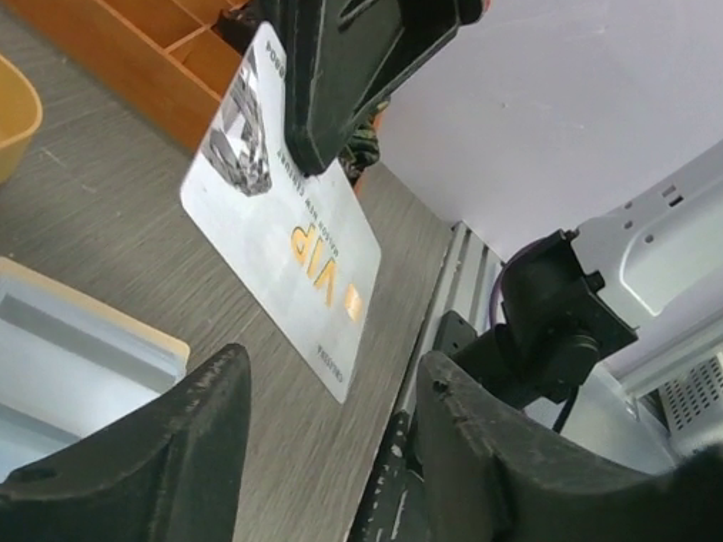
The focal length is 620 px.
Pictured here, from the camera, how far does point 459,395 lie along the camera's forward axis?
10.7 cm

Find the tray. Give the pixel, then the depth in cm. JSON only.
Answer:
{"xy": [9, 99], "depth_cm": 31.0}

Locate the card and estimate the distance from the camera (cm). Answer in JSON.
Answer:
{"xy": [301, 256], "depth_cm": 14.8}

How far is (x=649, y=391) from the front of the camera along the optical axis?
75.5 cm

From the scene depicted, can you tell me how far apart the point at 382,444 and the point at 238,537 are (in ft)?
0.467

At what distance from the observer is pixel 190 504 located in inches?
3.48

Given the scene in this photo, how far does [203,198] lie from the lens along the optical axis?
0.114 meters

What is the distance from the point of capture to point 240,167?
125 millimetres

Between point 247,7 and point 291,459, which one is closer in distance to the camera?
point 291,459

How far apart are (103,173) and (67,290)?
111 millimetres

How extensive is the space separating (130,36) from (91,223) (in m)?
0.147

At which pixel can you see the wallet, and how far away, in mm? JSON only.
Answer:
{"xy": [37, 364], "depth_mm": 256}

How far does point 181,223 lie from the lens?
397 millimetres

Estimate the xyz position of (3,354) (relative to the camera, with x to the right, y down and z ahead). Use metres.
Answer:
(-0.149, 0.035, 0.249)

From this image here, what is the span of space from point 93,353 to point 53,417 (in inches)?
1.42

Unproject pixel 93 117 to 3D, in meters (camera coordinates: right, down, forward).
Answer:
(-0.178, -0.101, 0.403)

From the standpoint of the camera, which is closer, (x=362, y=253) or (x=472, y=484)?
(x=472, y=484)

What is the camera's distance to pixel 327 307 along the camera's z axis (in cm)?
16.1

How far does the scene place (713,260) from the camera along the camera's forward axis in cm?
37.2
